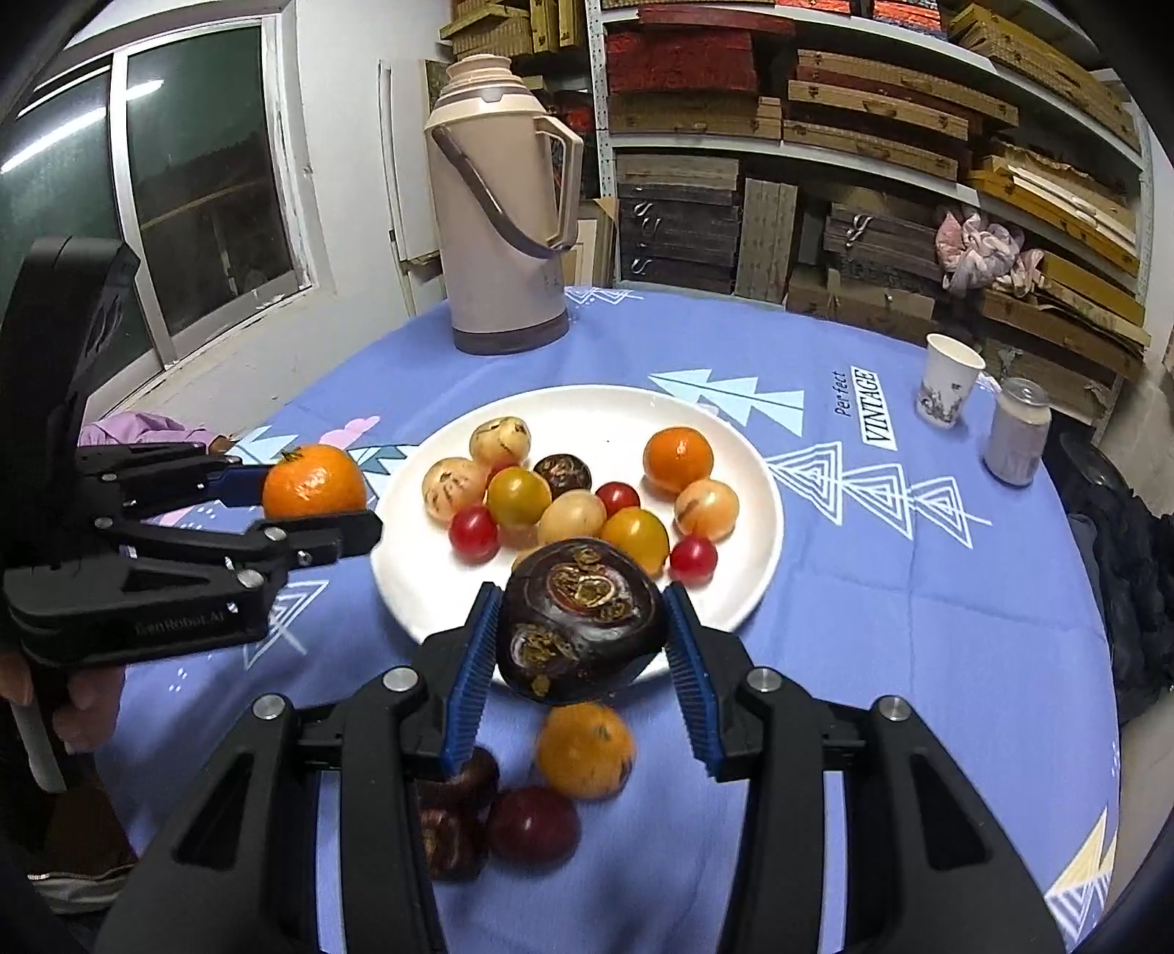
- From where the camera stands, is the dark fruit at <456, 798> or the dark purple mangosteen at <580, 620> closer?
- the dark purple mangosteen
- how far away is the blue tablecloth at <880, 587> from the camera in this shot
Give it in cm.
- 24 centimetres
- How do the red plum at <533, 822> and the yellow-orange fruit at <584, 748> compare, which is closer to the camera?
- the red plum
